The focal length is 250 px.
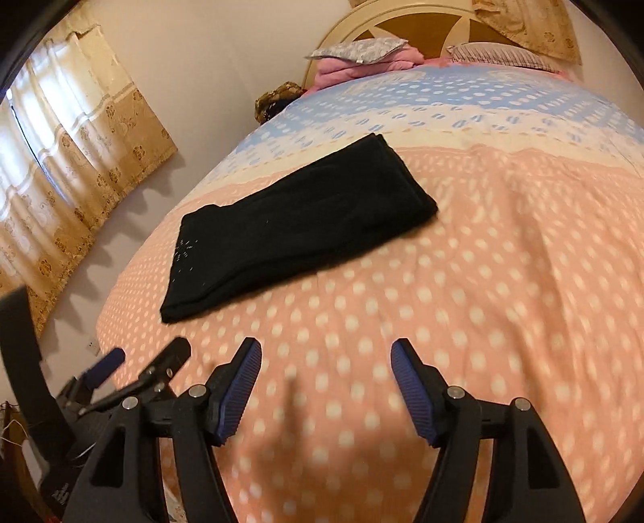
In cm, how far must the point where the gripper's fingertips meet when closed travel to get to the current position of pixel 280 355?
5.8

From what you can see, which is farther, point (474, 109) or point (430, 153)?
point (474, 109)

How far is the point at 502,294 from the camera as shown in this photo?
136mm

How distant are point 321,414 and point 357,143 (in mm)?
259

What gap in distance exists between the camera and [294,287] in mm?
209

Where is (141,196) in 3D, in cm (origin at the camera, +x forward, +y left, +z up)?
(106.5, 103.5, 45.8)

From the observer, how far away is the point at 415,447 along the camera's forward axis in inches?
4.05

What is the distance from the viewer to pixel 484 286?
0.476 ft

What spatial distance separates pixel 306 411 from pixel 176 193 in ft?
5.13

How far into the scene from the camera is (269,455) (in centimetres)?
12.6

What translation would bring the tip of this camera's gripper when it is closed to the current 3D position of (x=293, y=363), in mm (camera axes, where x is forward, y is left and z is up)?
(35, 22, -23)

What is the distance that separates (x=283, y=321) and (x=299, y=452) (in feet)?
0.33

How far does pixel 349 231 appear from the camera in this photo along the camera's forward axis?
20.1cm

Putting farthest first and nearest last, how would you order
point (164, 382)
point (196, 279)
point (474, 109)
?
point (474, 109)
point (196, 279)
point (164, 382)

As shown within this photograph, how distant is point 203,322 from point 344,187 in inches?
7.64

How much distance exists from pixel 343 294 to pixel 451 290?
0.08 meters

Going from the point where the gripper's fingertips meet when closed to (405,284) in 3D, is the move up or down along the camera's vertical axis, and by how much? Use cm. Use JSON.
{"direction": "up", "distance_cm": 3.1}

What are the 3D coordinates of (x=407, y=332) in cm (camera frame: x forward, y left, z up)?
(14.9, -5.3, -3.5)

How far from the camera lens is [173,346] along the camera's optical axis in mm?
135

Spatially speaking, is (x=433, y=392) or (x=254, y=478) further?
(x=254, y=478)

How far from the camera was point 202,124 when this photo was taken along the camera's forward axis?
1.32 metres

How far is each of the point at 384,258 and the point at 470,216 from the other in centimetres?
8.9

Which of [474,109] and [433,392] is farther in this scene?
[474,109]

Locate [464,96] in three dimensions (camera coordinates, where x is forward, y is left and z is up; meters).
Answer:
(0.384, -0.318, 0.411)

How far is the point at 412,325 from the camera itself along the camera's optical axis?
15.0 cm

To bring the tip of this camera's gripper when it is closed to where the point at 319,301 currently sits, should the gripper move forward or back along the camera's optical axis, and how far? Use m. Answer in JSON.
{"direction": "forward", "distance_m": 0.061}

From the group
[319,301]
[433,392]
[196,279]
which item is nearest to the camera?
[433,392]
